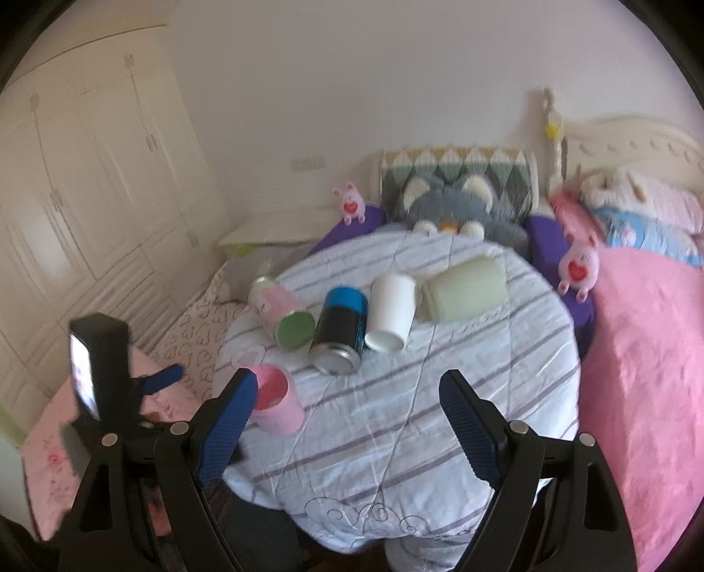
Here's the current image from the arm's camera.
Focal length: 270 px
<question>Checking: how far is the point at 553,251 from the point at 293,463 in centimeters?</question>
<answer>84.3</answer>
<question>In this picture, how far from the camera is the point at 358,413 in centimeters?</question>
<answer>29.1</answer>
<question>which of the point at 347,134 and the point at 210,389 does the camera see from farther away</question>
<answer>point at 347,134</answer>
